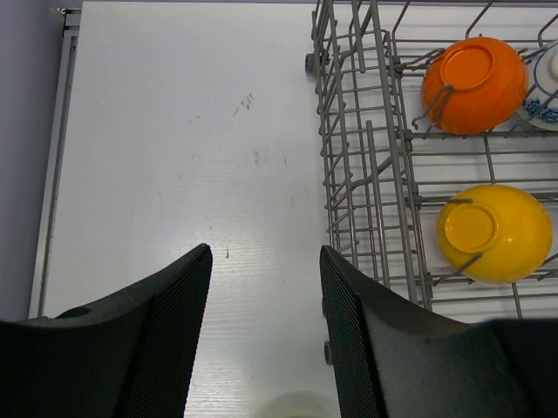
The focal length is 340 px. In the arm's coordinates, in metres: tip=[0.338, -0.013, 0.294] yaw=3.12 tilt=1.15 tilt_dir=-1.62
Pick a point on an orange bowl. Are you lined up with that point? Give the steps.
Orange bowl: pixel (485, 70)
Where the gripper would land if lowered vertically: (260, 286)
Gap right in the image: about 0.235 m
Gap up in the image: about 0.226 m
Image right, in the arm's axes = (cos(yaw), sin(yaw)) = (cos(3.12), sin(3.12)) = (-1.000, 0.022)
Image up, in the arm's axes = (-sin(yaw), cos(yaw)) = (-0.022, -1.000)
Move = gap right * image right + gap up * image up = 0.235 * (-1.000, 0.022) + 0.226 * (-0.022, -1.000) = (-0.240, -0.221) m
Goal = tip + move = (0.338, -0.013) + (-0.240, -0.221) = (0.098, -0.234) m
Distance to move = sqrt((-0.240)^2 + (-0.221)^2) = 0.326 m
Lined up (within 0.02 m)? 0.326 >= 0.02, so no
